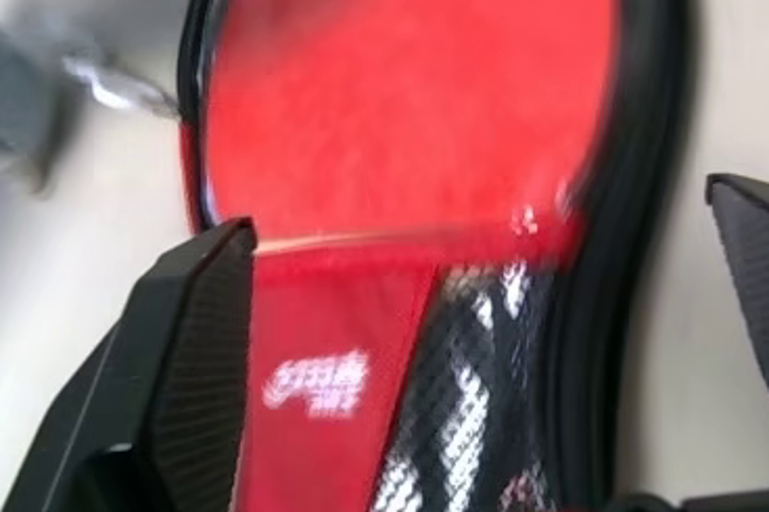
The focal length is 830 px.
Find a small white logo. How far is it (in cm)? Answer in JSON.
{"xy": [331, 383], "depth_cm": 24.0}
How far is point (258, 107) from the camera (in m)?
0.29
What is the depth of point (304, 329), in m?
0.25
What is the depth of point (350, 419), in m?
0.23
